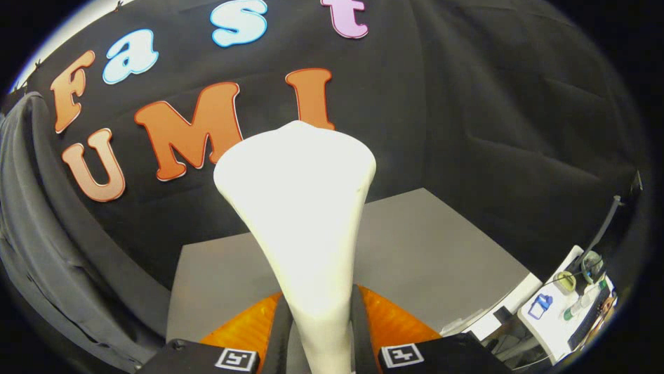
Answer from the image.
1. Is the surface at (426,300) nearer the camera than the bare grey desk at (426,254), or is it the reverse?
surface at (426,300)
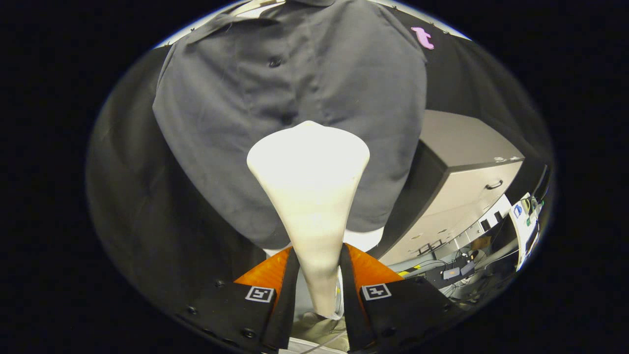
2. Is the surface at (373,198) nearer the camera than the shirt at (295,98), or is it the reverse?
shirt at (295,98)
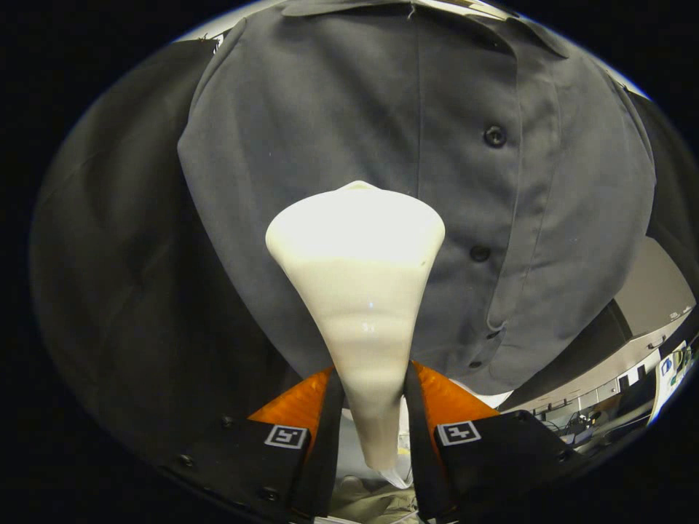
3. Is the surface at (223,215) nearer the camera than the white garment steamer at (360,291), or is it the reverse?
white garment steamer at (360,291)
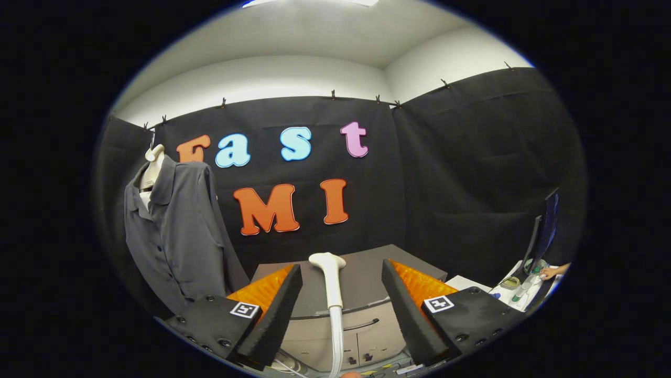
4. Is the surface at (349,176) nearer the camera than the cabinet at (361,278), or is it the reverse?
cabinet at (361,278)
